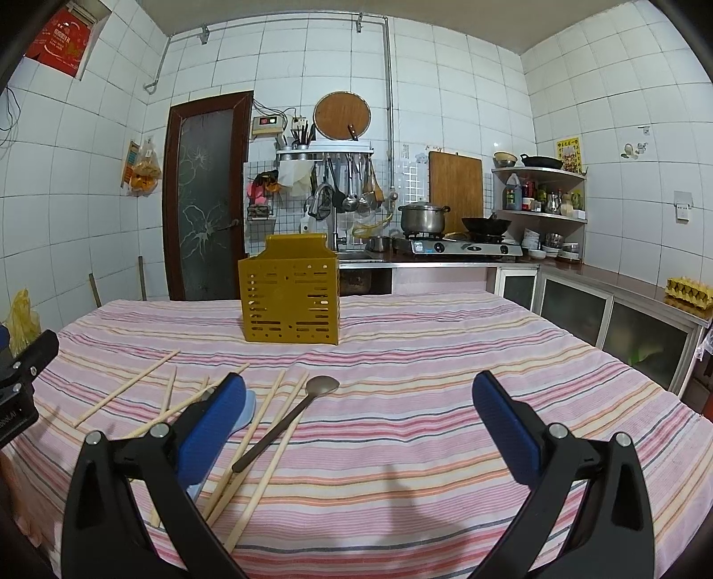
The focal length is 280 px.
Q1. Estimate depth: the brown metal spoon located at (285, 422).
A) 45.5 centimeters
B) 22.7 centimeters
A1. B

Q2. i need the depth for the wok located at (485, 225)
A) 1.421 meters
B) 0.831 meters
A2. A

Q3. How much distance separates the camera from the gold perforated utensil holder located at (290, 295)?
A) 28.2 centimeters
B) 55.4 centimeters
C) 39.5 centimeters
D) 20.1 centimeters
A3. C

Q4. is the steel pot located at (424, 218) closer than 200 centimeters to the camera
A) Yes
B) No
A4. A

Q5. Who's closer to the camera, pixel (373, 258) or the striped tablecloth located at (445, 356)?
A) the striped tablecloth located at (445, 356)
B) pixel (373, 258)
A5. A

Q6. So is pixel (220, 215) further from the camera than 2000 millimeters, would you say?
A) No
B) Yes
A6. A

